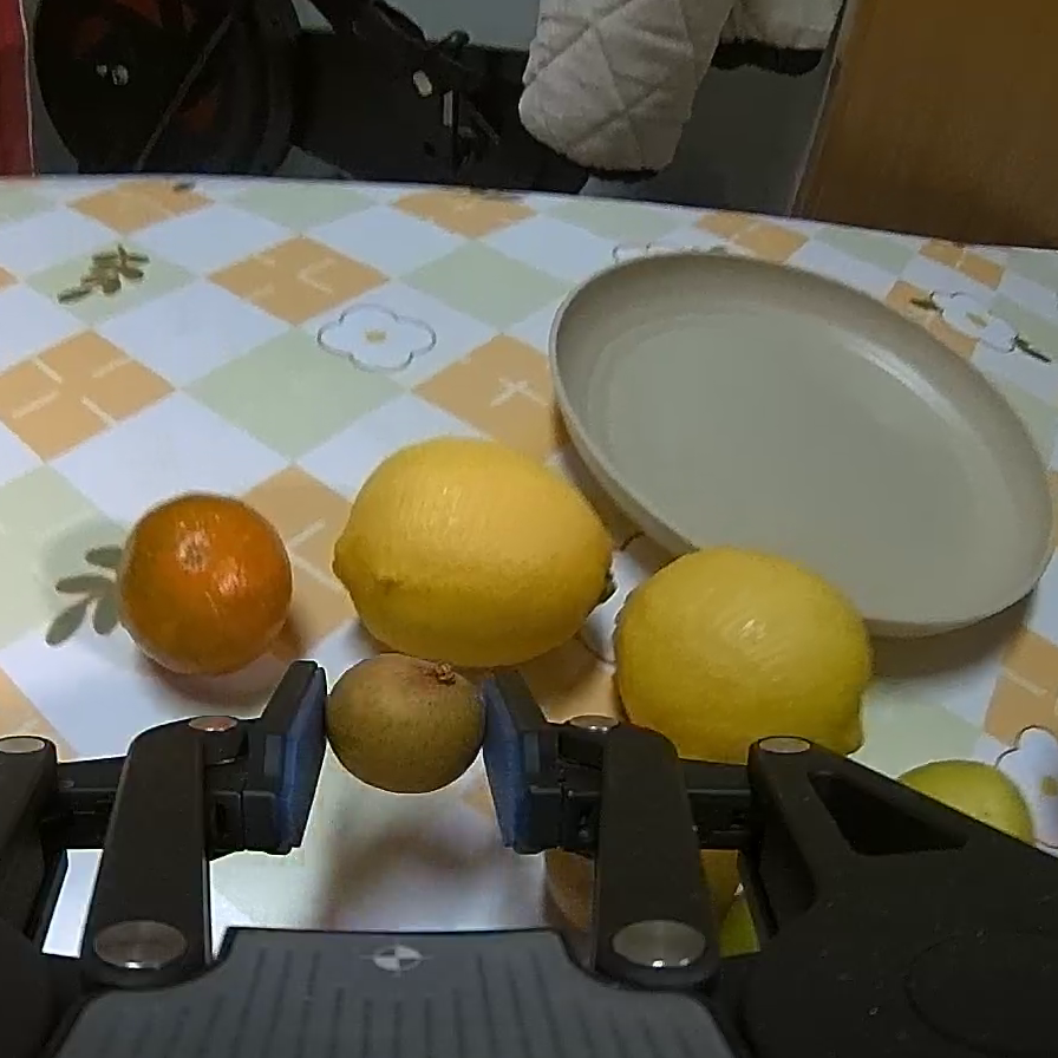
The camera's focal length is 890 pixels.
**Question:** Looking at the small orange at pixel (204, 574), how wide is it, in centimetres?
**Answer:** 4.1 cm

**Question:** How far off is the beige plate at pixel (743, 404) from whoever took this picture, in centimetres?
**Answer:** 30.9 cm

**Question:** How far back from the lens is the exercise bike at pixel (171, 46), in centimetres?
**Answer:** 107.9 cm

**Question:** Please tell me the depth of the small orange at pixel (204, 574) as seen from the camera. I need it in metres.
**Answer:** 0.196 m

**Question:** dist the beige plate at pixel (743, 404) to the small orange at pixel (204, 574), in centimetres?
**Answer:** 21.1 cm

